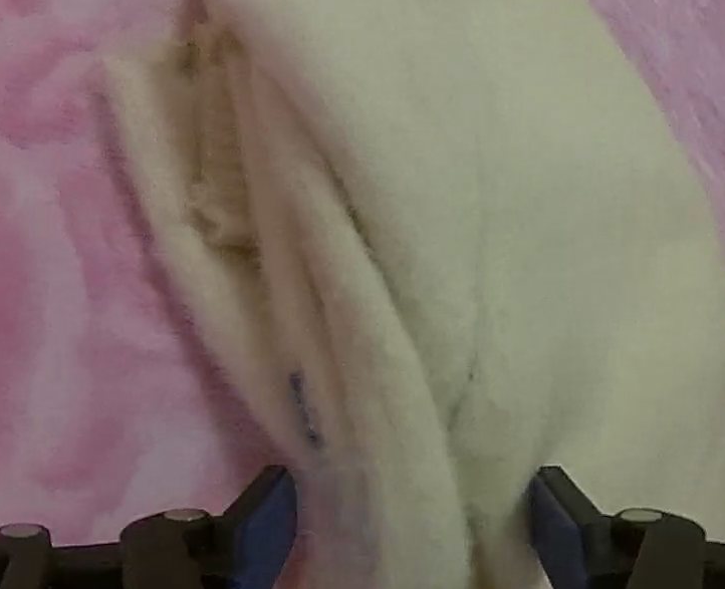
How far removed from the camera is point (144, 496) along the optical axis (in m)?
0.169

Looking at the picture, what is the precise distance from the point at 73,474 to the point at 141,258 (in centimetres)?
6.3

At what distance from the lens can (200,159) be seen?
20.4cm

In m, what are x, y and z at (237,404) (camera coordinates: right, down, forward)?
(-0.033, 0.029, 0.196)

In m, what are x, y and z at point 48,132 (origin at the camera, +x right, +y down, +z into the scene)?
(-0.088, -0.045, 0.196)

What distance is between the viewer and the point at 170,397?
0.186m

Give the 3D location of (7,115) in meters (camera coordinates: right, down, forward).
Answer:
(-0.099, -0.050, 0.190)

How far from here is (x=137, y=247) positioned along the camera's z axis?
0.653 feet

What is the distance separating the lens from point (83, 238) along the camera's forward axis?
190 mm

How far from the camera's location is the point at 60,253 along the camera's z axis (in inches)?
7.25

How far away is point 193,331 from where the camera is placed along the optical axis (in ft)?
0.652

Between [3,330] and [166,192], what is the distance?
0.188 feet

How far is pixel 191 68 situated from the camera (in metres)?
0.219

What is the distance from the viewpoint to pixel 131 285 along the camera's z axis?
0.193 meters

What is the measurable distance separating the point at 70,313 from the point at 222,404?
46mm

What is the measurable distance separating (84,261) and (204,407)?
0.161ft
